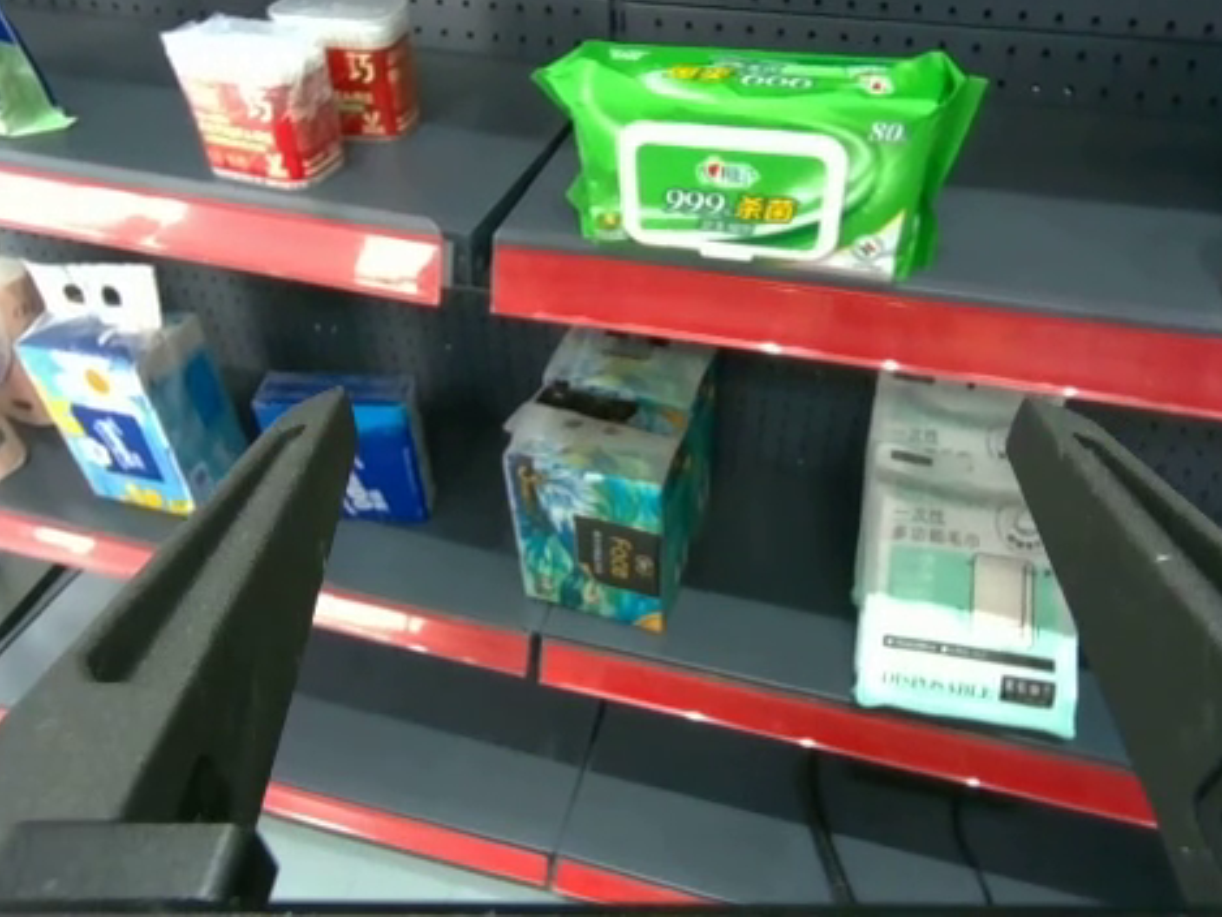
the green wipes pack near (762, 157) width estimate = 0.105 m.
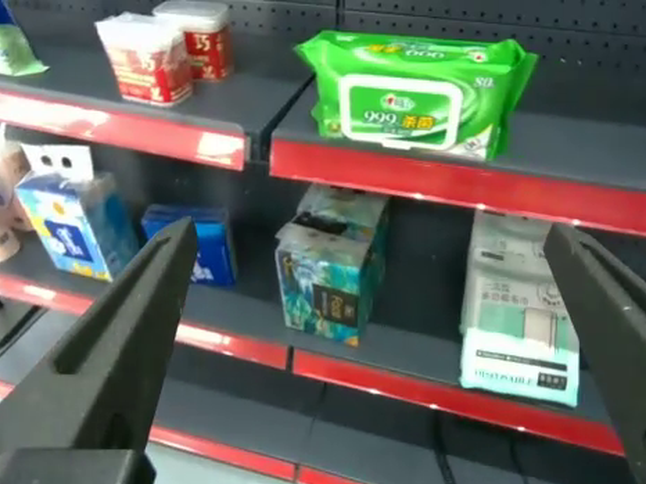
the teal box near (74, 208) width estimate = 0.147 m.
